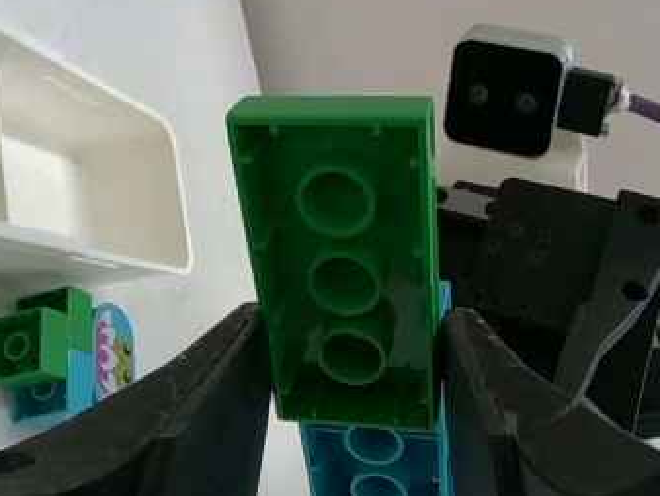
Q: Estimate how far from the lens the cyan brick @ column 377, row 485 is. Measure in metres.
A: 0.167
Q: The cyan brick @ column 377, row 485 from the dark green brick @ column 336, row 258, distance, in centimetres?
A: 5.9
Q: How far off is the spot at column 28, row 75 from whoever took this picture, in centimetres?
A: 37.4
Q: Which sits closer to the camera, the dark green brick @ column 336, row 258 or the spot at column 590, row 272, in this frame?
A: dark green brick @ column 336, row 258
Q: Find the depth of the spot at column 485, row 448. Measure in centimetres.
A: 8.4
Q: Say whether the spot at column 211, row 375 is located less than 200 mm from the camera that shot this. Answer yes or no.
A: Yes.
